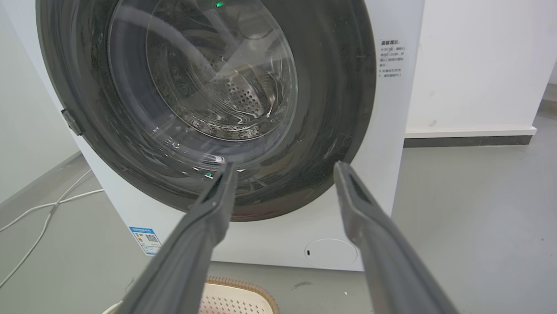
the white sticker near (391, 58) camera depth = 287 millimeters
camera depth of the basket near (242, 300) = 453 millimeters
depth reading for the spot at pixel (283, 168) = 397 millimeters
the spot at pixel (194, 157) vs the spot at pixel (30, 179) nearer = the spot at pixel (194, 157)
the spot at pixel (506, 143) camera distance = 845 millimeters
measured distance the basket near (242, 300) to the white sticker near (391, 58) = 457 millimeters
